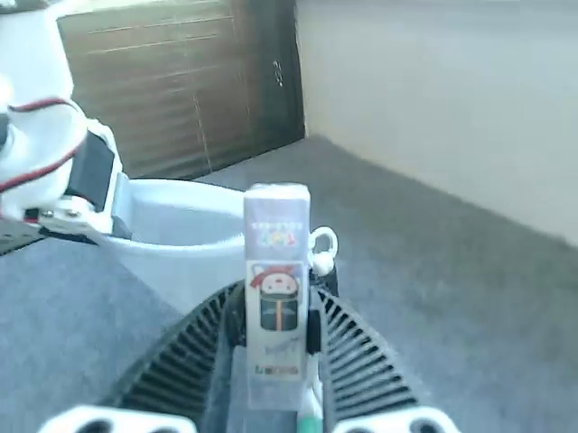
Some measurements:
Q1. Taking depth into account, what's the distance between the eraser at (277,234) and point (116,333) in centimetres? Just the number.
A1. 35.5

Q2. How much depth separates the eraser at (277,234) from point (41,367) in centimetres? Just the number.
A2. 26.4

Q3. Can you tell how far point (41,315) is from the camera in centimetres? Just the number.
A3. 42.9

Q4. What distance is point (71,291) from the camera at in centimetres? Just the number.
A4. 45.5

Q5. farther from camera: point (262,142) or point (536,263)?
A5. point (262,142)

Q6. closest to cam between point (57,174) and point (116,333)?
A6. point (57,174)

